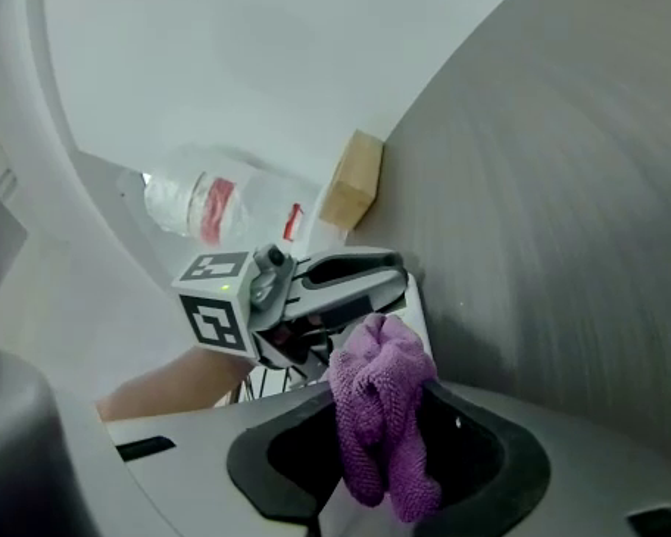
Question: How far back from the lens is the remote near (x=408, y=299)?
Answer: Roughly 18.3 centimetres

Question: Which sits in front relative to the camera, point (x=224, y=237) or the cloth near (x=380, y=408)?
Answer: The cloth near (x=380, y=408)

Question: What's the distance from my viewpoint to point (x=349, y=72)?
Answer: Roughly 41.1 centimetres

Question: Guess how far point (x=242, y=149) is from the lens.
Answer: Roughly 65.8 centimetres

